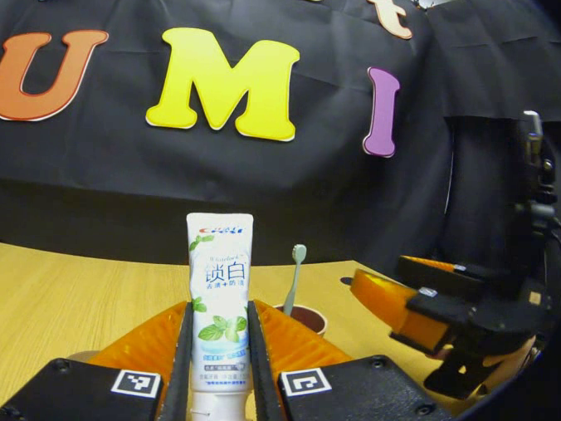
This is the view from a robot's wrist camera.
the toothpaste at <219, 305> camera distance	0.119 metres.
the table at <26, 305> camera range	0.229 metres.
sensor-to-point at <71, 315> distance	0.266 metres.
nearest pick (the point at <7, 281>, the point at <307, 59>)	The point at <7, 281>.
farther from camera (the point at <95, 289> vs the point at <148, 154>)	The point at <148, 154>.
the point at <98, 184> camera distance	0.433 metres.
